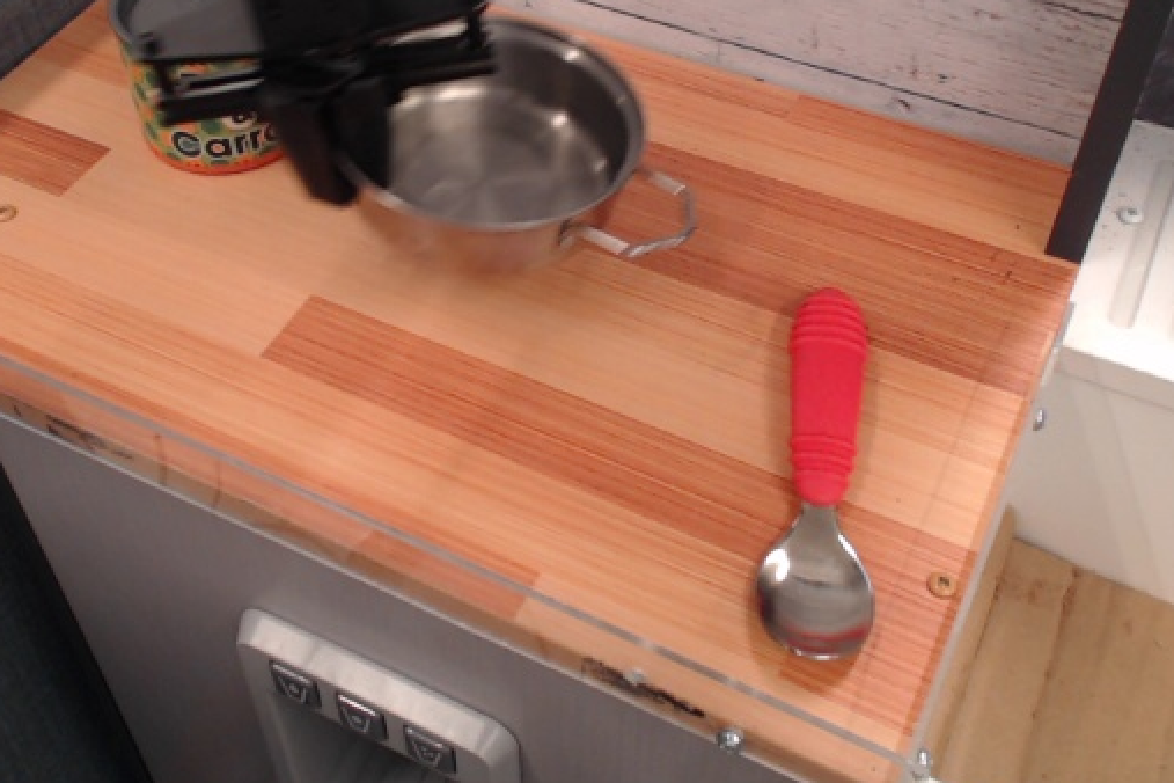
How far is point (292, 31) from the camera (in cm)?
39.3
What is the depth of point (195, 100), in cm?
41.5
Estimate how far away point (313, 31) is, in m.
0.394
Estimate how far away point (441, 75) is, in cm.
42.2
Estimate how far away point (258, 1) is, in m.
0.383
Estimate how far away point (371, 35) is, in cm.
39.9
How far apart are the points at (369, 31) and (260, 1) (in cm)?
3.2
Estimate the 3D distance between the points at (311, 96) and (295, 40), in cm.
2.8
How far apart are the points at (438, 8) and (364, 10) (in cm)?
2.2
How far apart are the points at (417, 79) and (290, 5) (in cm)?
5.1
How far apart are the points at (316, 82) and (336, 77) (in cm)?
0.6
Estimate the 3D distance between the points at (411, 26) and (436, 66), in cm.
2.1
